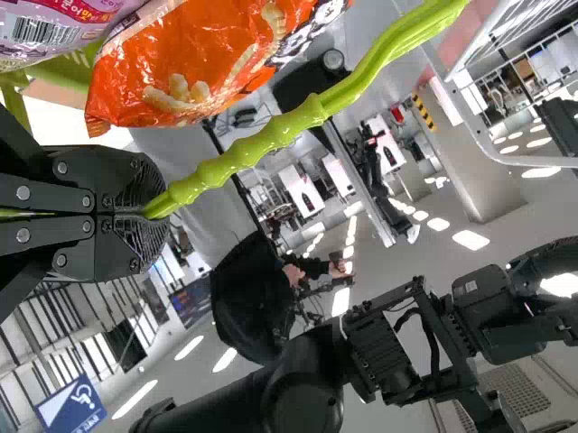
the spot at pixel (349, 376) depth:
33.8 cm
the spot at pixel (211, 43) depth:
21.9 cm
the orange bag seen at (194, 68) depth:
22.6 cm
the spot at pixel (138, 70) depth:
22.1 cm
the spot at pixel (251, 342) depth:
163.7 cm
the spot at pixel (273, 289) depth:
160.8 cm
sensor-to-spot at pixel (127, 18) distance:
21.3 cm
